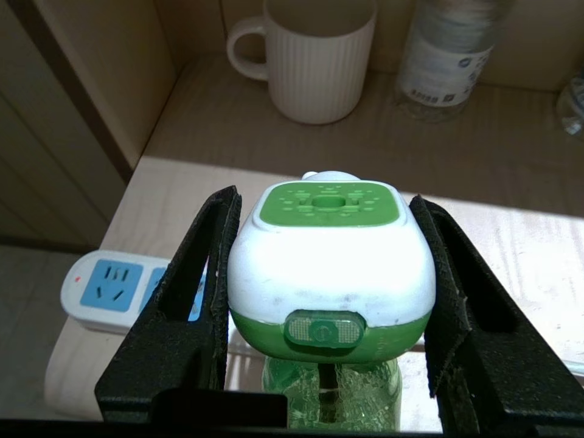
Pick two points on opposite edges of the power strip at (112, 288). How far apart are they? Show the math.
Real size ~ 5.6 cm
Edge pixels: (106, 330), (119, 252)
Apparent size = sqrt((119 - 106)**2 + (330 - 252)**2) = 79 px
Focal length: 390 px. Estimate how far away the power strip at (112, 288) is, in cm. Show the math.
Depth = focal length * real size / apparent size = 390 * 5.6 / 79 = 27.6 cm
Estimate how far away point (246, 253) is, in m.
0.084
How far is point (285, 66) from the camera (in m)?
0.331
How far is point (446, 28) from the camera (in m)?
0.294
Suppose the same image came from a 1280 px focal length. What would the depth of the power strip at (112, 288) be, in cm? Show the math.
Depth = focal length * real size / apparent size = 1280 * 5.6 / 79 = 90.7 cm
